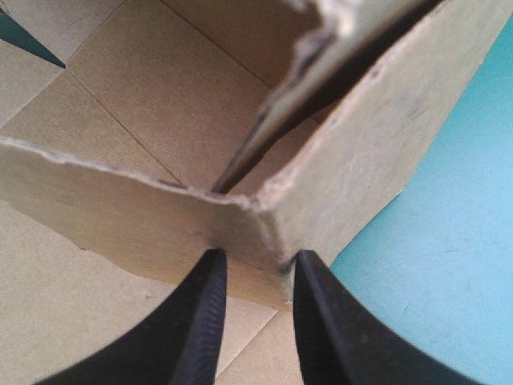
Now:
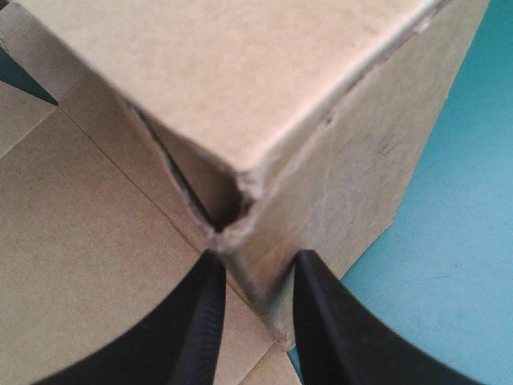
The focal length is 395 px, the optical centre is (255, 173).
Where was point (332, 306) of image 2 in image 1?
on the gripper
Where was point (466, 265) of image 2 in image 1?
[476, 240]
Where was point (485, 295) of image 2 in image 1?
[493, 269]
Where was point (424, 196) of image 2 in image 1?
[438, 171]
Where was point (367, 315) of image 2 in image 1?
on the gripper
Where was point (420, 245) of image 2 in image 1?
[432, 219]
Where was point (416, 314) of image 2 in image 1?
[424, 285]
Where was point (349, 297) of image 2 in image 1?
on the gripper
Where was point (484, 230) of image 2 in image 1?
[496, 207]
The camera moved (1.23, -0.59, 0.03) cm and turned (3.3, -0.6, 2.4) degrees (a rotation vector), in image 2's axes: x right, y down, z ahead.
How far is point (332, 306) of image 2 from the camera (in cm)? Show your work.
Match in image 1: it moves with the camera, so can't triangulate
Depth ≈ 8.6 cm
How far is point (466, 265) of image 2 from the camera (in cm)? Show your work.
Match in image 1: (476, 240)
Lens distortion: small
Without the rotation = (476, 240) rotated by (-3.3, 0.6, -2.4) degrees = (487, 255)
Disparity in x = 487 - 466 = 21 px
Pixels from centre = 487 - 255 = 232 px
Depth = (focal length × move right - pixels from centre × move ahead) / disparity = (395 × 1.23 - 232 × 0.03) / 21 = (485.85 - 6.96) / 21 = 478.89 / 21 = 22.8 cm
